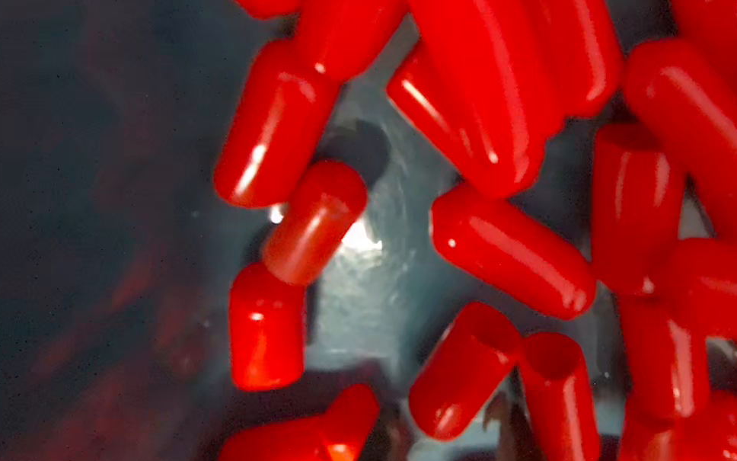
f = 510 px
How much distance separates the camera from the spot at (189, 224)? The spot at (189, 224) is at a depth of 3.1 inches.
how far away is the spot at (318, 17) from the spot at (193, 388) Measured point to point, the spot at (193, 388) and the spot at (318, 17) are 2.5 inches apart.
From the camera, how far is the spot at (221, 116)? In this image, the depth of the spot at (221, 116) is roughly 2.9 inches.
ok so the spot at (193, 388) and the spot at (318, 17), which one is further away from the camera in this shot Looking at the spot at (193, 388) and the spot at (318, 17), the one further back is the spot at (193, 388).
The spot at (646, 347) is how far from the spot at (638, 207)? The vector from the spot at (638, 207) to the spot at (646, 347) has a length of 0.9 inches.
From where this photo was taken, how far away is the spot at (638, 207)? The z-distance from the camera to the spot at (638, 207) is 2.5 inches.
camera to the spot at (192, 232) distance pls Seen from the camera, the spot at (192, 232) lies at a depth of 3.2 inches.
